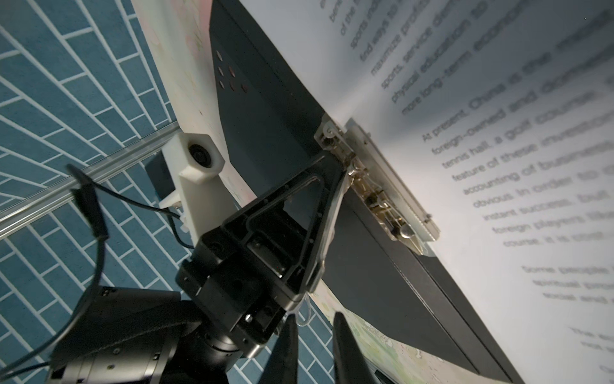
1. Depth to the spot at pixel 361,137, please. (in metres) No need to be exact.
0.11
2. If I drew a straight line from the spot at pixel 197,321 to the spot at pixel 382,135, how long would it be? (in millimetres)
154
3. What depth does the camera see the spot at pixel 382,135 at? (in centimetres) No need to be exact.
10
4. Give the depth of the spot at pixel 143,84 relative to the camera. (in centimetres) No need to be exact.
42
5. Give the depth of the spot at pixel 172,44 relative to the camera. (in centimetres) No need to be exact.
25
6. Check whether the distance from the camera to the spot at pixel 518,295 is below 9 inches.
yep
